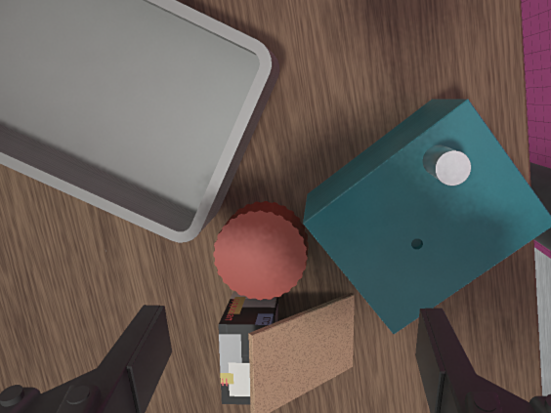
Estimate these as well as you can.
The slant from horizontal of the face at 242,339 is 0 deg.
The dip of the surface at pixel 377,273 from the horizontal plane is 0 deg.
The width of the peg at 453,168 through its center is 1.5 centimeters.
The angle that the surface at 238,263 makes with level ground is 0 deg.
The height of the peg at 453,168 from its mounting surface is 2.4 centimeters.
